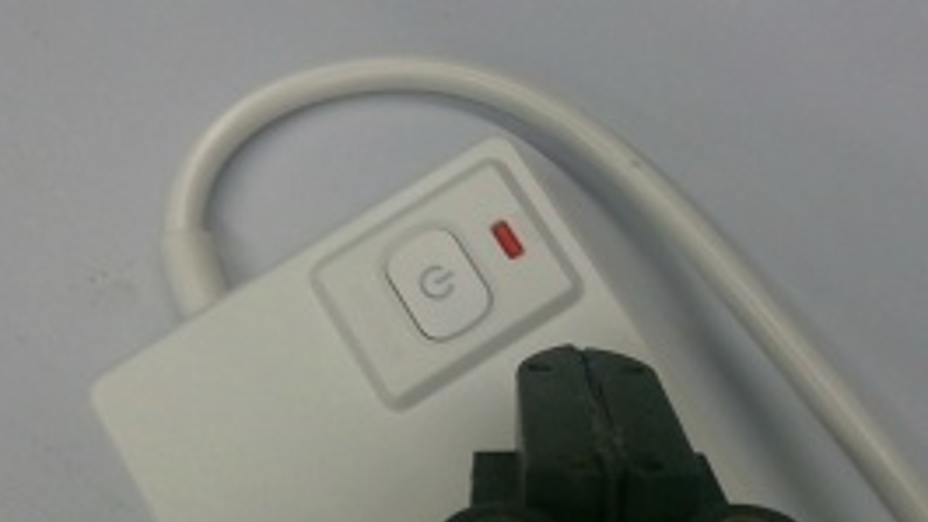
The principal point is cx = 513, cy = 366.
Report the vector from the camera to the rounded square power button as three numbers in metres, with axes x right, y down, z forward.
(-0.012, -0.013, 0.126)
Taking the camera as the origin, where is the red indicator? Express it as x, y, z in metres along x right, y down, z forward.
(-0.001, -0.022, 0.128)
